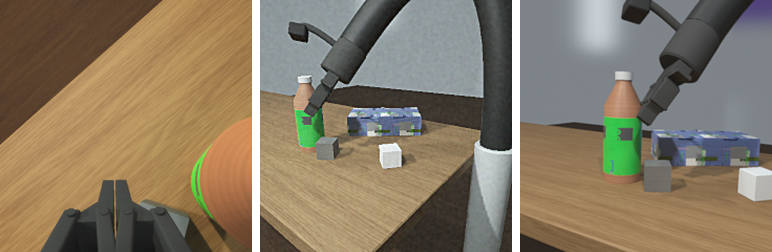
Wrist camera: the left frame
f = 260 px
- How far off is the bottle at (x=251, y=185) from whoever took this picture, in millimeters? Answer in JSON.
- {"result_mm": 97}
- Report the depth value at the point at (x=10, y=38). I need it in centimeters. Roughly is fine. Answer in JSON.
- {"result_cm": 114}
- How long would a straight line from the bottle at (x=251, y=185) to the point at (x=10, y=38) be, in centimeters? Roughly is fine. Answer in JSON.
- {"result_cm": 125}
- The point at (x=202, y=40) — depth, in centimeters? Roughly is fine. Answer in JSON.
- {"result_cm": 28}
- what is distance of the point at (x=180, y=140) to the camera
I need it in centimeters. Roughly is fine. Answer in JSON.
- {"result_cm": 26}
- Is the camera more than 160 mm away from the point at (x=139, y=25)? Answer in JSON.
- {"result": true}
